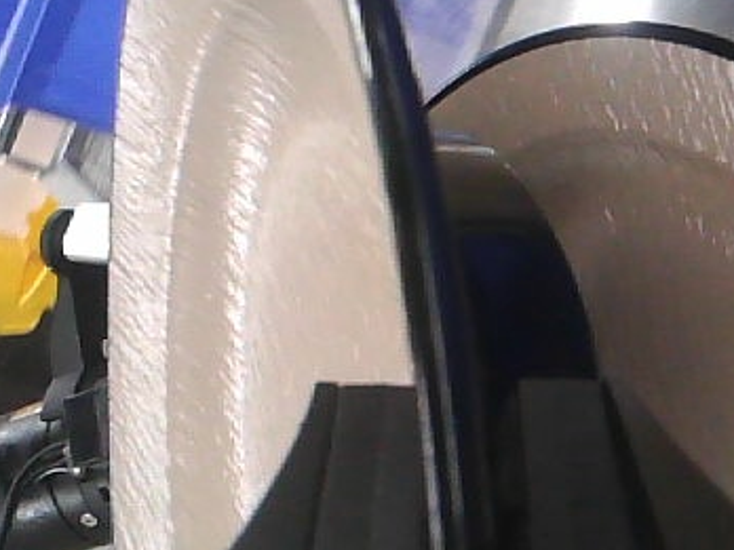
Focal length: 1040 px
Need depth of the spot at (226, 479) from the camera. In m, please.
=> The depth is 0.242 meters.
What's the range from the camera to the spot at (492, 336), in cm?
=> Its depth is about 12.5 centimeters.
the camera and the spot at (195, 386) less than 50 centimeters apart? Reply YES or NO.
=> YES.
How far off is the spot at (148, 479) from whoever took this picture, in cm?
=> About 25.2 centimeters.
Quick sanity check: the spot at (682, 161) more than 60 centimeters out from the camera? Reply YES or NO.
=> NO.
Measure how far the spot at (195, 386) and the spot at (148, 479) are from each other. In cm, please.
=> I'd say 2.3 centimeters.
